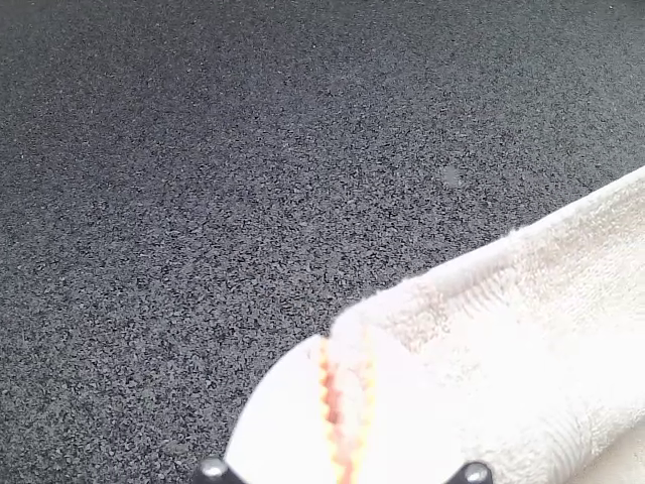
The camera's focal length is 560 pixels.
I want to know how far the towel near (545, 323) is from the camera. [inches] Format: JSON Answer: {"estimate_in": 8.6}
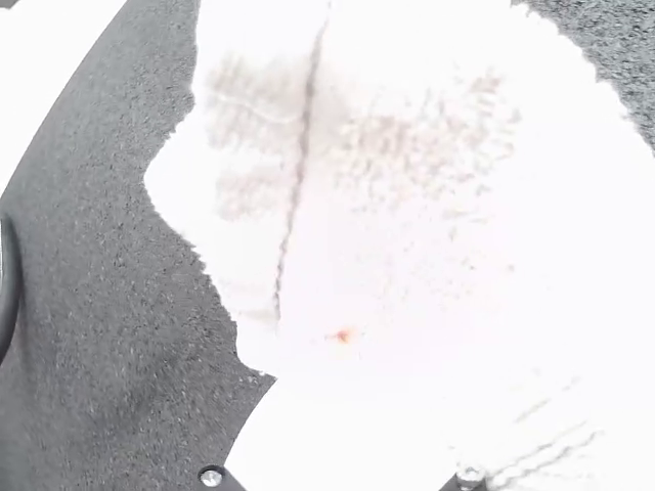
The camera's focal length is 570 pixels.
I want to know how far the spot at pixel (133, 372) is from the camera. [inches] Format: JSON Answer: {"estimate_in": 7.8}
